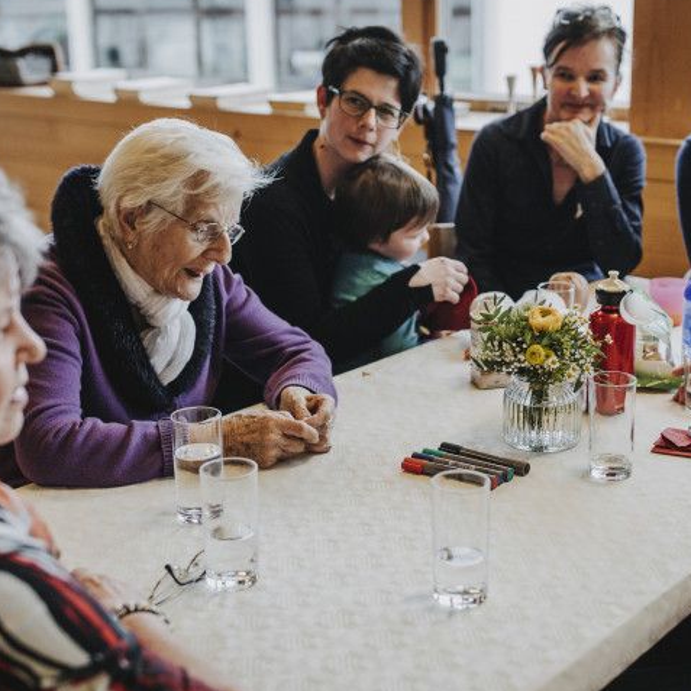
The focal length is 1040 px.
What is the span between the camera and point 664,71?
3.23m

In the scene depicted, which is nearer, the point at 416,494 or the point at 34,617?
the point at 34,617

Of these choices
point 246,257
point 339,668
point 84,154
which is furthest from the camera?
point 84,154

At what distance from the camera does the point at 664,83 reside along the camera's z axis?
3240 mm

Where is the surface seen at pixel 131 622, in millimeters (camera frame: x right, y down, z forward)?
(-230, 296, 1128)

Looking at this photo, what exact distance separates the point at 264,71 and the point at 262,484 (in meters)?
3.90

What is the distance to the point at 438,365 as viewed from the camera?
6.86 feet

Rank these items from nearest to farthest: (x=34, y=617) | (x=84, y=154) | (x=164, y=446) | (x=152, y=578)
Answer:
(x=34, y=617) < (x=152, y=578) < (x=164, y=446) < (x=84, y=154)

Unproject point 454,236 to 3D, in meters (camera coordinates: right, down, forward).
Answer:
(0.31, -0.31, 2.93)

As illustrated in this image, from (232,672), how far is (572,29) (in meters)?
2.03

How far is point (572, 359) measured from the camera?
1615 millimetres

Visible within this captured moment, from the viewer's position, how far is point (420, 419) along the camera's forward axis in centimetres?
181

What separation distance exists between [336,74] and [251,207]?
42cm

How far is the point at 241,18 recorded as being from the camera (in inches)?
204

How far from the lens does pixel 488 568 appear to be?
1312 mm

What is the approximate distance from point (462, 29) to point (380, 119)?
186 centimetres

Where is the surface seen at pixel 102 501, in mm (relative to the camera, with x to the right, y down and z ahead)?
(-353, 227, 1524)

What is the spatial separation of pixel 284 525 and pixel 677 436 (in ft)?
2.21

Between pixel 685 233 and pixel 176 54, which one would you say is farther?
pixel 176 54

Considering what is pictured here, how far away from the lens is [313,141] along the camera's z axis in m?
2.53

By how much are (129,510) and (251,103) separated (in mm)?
3454

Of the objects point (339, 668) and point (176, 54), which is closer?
point (339, 668)

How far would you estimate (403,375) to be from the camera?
6.68 ft
